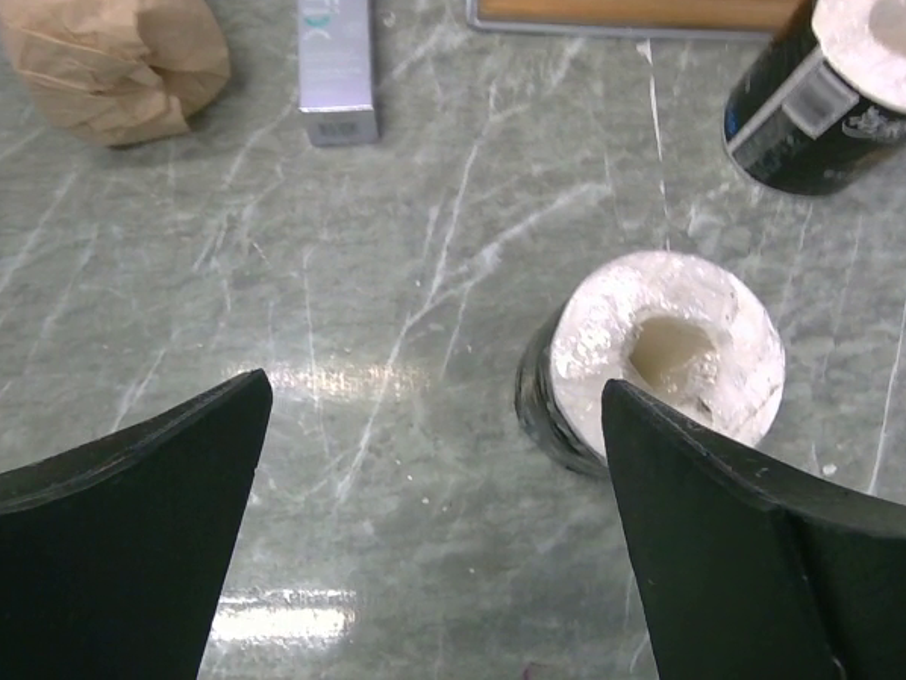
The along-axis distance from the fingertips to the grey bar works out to 269 mm.
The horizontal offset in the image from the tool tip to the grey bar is 67 mm left.
